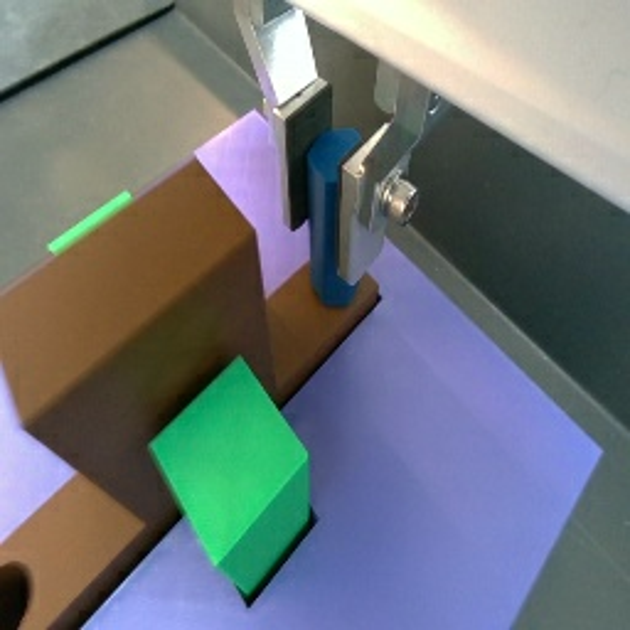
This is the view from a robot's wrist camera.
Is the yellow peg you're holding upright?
The peg I'm holding is upright, but it's blue rather than yellow.
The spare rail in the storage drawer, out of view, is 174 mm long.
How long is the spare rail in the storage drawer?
174 mm long
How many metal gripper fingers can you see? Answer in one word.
Two
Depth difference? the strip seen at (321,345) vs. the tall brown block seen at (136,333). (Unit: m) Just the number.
0.080
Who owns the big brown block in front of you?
I can't tell who owns the brown block from a photo.
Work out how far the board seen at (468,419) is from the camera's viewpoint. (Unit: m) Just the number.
0.158
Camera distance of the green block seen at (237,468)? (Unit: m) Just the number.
0.096
